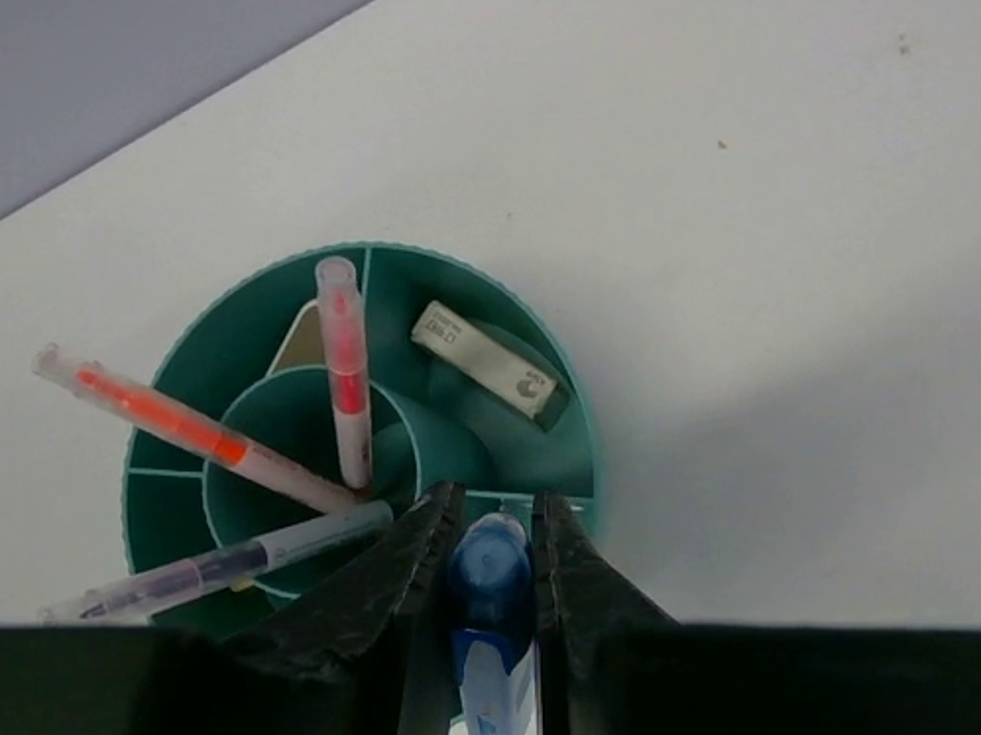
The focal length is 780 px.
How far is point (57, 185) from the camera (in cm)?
37.6
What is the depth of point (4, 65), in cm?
30.8
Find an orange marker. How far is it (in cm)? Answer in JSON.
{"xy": [160, 415], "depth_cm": 18.7}
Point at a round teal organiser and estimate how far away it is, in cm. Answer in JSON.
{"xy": [439, 427], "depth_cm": 23.9}
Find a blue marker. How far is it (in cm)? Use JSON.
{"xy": [492, 572], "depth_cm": 10.8}
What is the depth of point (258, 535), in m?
0.218
